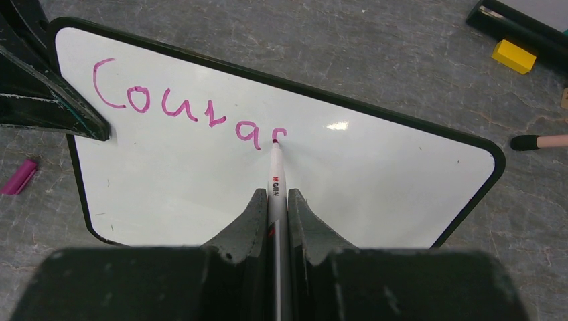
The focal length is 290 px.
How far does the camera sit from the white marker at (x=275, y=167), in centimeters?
16.4 cm
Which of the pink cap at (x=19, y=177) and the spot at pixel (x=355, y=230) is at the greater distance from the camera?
The pink cap at (x=19, y=177)
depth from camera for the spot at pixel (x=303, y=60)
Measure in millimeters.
378 mm
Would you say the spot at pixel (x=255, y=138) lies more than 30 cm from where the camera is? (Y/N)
N
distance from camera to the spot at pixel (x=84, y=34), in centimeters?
17.6 cm
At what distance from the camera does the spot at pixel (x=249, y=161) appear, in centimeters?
20.8 cm
